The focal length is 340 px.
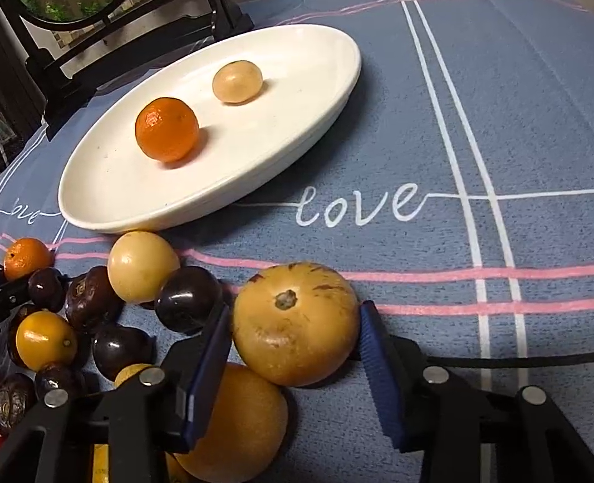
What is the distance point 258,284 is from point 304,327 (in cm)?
2.4

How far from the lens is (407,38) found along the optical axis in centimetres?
23.5

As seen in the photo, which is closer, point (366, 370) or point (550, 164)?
point (366, 370)

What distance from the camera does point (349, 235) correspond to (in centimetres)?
15.2

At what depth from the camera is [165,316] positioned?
14.2cm

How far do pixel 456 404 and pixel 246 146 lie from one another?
192mm

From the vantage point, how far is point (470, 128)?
0.520 ft

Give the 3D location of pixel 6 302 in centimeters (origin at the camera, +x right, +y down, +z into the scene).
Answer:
(-20.0, 4.5, 17.1)

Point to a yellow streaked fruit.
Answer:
[295, 324]

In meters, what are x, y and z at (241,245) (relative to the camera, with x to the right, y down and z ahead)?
(-0.028, 0.002, 0.171)

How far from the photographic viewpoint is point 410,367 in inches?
3.12

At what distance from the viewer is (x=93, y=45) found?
1.03 m

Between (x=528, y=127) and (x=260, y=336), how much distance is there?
166mm

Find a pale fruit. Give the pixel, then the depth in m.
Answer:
(237, 82), 0.243 m

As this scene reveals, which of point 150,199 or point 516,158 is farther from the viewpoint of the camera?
point 150,199

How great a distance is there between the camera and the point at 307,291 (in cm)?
11.2

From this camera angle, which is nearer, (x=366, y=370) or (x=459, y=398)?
(x=459, y=398)

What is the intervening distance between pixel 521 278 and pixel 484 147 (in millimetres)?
74

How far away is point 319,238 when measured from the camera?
0.16 metres
